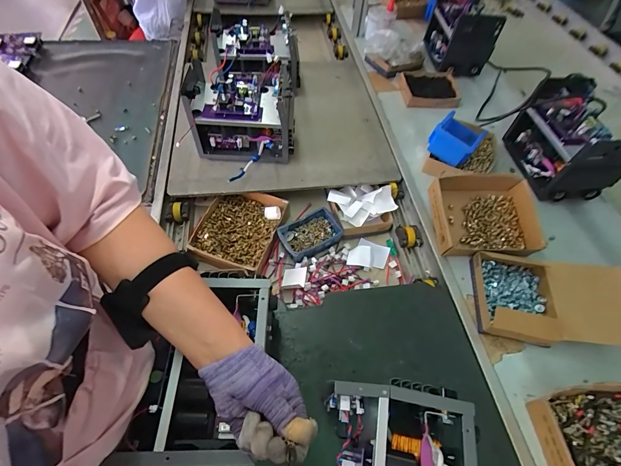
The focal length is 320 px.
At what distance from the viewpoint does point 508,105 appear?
1151 mm

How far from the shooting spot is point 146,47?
1.15 m

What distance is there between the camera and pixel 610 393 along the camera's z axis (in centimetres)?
54.2

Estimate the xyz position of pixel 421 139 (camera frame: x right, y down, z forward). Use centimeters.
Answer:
(36.4, -30.6, 104.3)

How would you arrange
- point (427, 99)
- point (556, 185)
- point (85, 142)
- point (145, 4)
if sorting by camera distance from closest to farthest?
1. point (85, 142)
2. point (556, 185)
3. point (427, 99)
4. point (145, 4)

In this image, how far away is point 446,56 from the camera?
3.726 feet

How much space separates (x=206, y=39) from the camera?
1219 millimetres

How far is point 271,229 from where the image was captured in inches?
31.68

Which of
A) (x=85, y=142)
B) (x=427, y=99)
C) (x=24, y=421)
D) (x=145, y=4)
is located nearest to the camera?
(x=24, y=421)

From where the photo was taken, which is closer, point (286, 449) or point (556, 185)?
point (286, 449)

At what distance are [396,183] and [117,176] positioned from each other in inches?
27.03

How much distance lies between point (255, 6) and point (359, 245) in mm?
1223

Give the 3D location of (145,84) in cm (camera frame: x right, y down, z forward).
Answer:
(-54.5, -49.0, 105.1)

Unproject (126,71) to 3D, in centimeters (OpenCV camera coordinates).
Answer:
(-62.2, -54.4, 107.3)

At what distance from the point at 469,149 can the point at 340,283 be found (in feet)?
1.50

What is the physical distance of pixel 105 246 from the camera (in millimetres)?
327

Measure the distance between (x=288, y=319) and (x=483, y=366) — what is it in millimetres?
367

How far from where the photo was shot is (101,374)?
33.6 centimetres

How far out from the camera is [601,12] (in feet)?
6.29

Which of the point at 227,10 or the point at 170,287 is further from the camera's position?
the point at 227,10

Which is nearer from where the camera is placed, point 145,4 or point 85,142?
point 85,142

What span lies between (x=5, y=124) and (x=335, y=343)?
1.767 feet

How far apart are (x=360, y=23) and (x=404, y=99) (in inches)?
18.19
